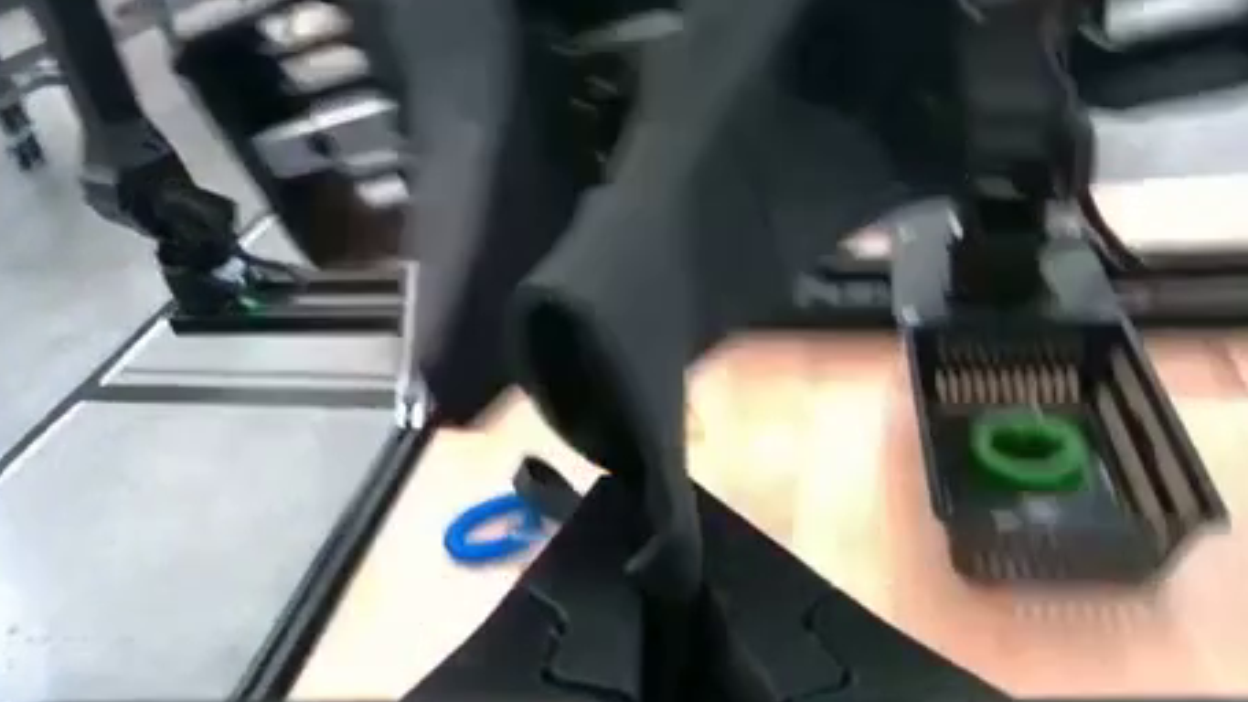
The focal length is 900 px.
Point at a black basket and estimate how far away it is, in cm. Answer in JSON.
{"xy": [1101, 533], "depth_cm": 37.8}
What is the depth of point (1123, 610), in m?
0.394
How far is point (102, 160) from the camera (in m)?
0.664
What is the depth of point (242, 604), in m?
1.663
